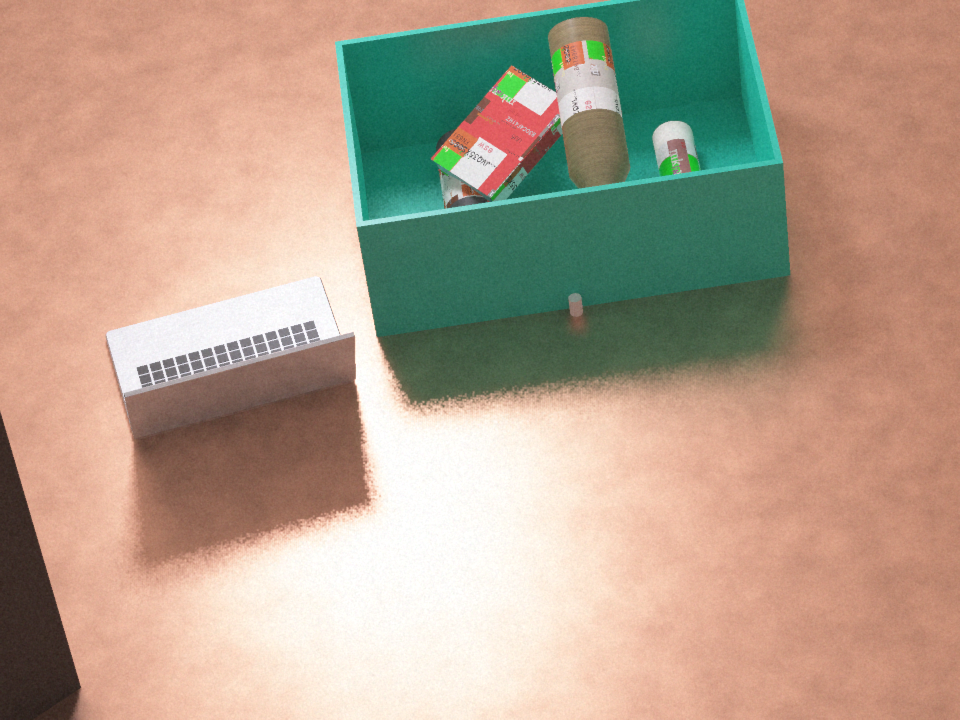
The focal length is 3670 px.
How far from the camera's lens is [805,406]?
5074mm

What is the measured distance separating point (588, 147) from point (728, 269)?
10.53 inches

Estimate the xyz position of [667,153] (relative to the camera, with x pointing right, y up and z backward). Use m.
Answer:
(0.275, 0.303, -5.374)

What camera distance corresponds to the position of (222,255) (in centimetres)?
541.1

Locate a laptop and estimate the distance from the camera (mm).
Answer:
(226,345), 5262 mm

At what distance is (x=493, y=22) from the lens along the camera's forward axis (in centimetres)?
537.4

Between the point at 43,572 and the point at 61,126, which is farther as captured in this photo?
the point at 61,126

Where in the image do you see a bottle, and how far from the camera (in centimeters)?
(588,102), 522.4 centimeters

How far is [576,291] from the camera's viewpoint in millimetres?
5234

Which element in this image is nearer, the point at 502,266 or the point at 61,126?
the point at 502,266

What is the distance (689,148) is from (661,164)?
0.157 feet

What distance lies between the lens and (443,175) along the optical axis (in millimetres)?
5390

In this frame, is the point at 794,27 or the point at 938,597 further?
the point at 794,27

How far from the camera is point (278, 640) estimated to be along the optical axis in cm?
488.1

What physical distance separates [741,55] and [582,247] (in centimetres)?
45.3

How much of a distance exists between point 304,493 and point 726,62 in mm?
969

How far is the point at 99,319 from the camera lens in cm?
534.4

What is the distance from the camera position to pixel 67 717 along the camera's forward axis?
4.83 metres

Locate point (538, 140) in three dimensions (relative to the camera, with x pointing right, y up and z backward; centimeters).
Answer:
(8.5, 31.8, -530.9)
